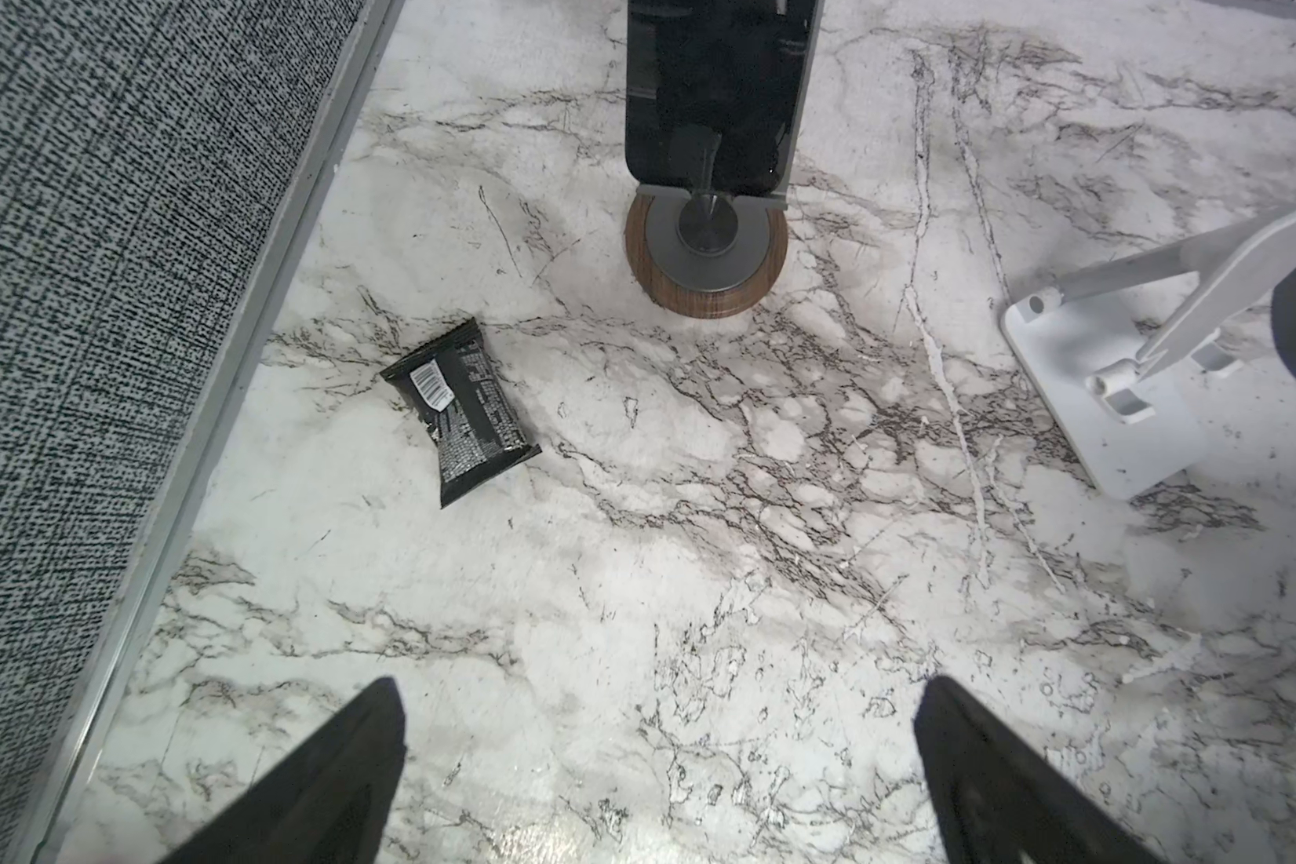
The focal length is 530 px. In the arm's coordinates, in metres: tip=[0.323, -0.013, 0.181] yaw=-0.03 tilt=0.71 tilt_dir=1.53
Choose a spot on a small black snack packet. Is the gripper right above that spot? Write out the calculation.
Small black snack packet: pixel (448, 381)
Going straight down, the gripper lands at: (645, 605)
Gap right in the image ≈ -0.100 m
Gap up in the image ≈ 0.103 m
Image right, in the arm's axes = (cos(yaw), sin(yaw)) = (cos(-0.03), sin(-0.03)) = (1.000, -0.030)
Image up, in the arm's axes = (-sin(yaw), cos(yaw)) = (0.030, 1.000)
Move = gap right × image right + gap up × image up = -0.100 × (1.000, -0.030) + 0.103 × (0.030, 1.000) = (-0.097, 0.106) m
Target = tip + move = (0.323, -0.013) + (-0.097, 0.106) = (0.226, 0.093) m
Distance to move = √((-0.097)² + 0.106²) = 0.144 m
Lined up (within 0.02 m)? 0.144 ≥ 0.02, so no
